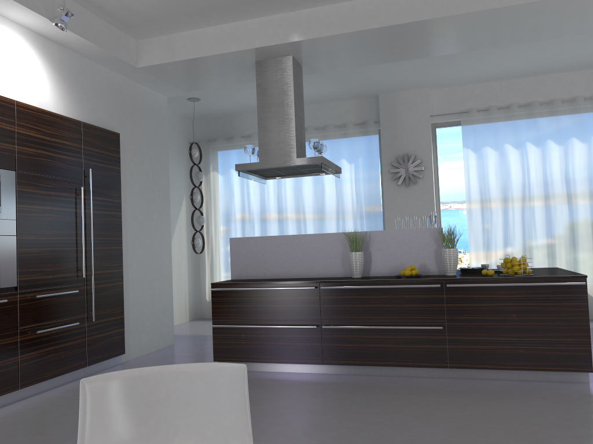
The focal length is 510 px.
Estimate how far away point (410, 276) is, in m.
4.711
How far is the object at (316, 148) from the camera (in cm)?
553.2
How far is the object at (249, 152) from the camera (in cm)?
571.1
